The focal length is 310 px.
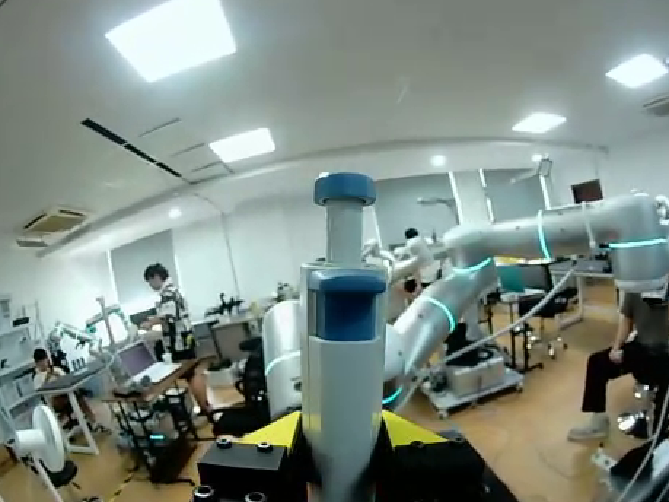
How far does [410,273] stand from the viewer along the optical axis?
179.6 cm

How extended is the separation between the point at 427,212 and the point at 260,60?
14.251 feet

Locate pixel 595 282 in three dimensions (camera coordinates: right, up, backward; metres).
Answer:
(4.882, -0.357, -4.267)

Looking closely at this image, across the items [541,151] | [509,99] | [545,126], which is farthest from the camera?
[541,151]

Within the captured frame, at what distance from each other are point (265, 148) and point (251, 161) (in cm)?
47.8

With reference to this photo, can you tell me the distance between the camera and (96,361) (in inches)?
100.29

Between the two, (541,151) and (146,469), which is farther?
(541,151)

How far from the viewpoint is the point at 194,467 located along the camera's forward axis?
171.0cm

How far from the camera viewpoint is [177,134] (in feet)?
7.652

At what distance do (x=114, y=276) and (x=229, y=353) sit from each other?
3325mm

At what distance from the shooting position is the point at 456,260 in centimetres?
67.5

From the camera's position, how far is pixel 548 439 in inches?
50.45

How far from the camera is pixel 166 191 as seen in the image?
361.2cm

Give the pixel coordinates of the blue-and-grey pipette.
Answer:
[341,356]

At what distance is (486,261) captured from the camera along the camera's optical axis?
650 millimetres

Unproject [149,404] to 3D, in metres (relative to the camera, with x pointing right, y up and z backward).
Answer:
(-1.792, -1.391, -2.295)

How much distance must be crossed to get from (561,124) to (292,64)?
390.0cm

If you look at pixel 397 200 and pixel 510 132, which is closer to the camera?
pixel 510 132
